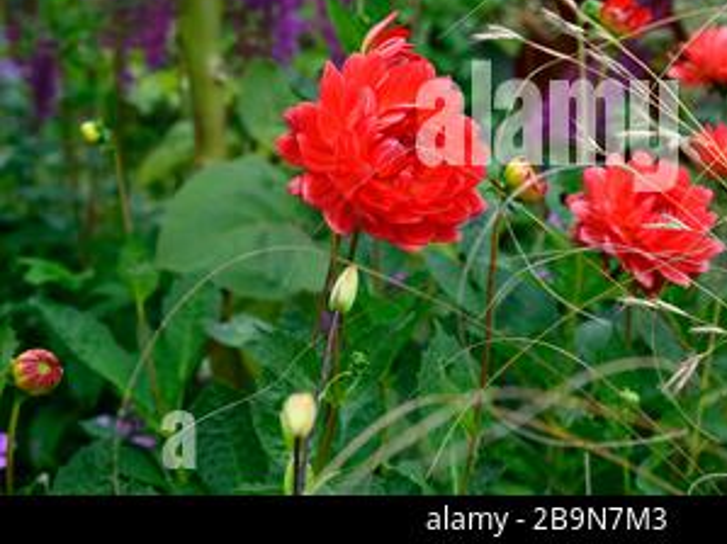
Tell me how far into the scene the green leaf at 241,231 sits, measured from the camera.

68.7 inches.

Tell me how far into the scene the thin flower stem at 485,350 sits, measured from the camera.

57.6 inches.

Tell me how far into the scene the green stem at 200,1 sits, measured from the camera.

74.8 inches.

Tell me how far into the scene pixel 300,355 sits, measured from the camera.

55.5 inches.

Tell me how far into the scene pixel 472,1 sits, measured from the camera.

94.0 inches.

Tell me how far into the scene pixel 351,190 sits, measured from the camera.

51.4 inches.

